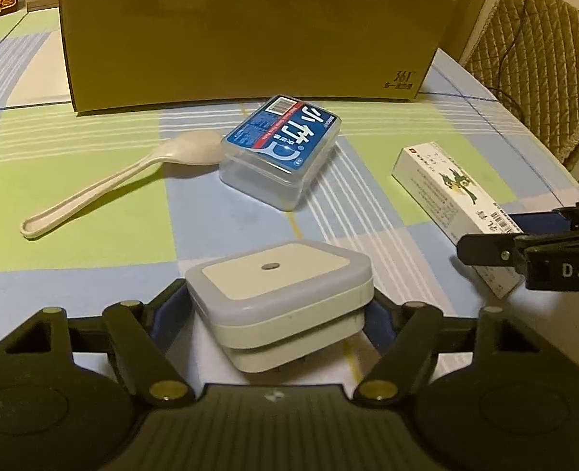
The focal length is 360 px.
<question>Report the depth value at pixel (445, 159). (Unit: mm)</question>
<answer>243 millimetres</answer>
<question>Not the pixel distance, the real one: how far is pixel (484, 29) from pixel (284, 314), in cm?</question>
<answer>101.5 centimetres</answer>
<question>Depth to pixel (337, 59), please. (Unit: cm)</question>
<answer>27.7 centimetres</answer>
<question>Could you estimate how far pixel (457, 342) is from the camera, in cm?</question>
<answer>9.2 centimetres</answer>
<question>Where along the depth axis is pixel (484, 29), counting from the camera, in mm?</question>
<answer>753 millimetres</answer>
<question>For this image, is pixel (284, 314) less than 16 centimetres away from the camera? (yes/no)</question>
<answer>yes</answer>
